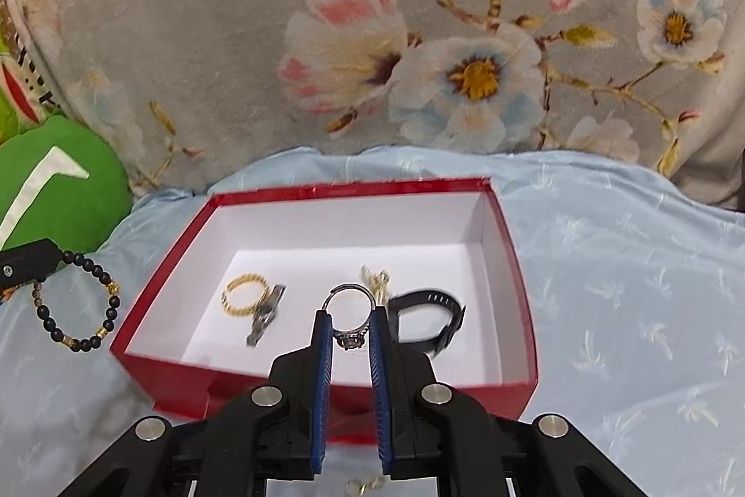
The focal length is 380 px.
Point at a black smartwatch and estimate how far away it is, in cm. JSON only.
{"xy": [442, 299], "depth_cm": 35.5}
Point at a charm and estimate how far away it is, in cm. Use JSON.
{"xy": [265, 314], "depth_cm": 38.6}
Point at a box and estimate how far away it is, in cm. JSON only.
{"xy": [432, 233], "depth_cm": 43.6}
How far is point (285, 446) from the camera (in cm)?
6.4
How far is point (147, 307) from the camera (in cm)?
31.7
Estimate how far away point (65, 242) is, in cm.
54.5
